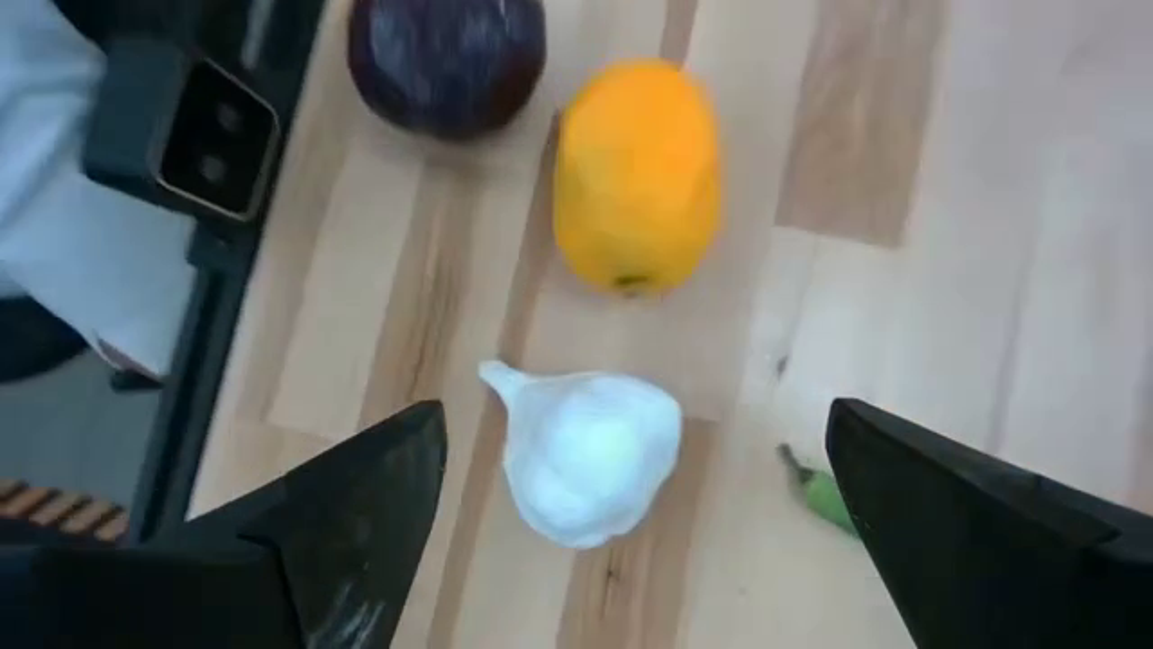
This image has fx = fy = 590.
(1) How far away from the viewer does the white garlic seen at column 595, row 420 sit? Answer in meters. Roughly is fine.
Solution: 0.15 meters.
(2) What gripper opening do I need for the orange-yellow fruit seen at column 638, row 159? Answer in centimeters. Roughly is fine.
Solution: The orange-yellow fruit seen at column 638, row 159: about 5 centimeters.
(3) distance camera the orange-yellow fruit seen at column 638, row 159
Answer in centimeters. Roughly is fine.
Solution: Maybe 16 centimeters.
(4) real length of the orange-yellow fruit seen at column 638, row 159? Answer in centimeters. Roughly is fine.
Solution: Probably 7 centimeters.
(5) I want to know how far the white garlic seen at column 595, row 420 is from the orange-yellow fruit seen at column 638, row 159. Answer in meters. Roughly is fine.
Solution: It comes to 0.07 meters.
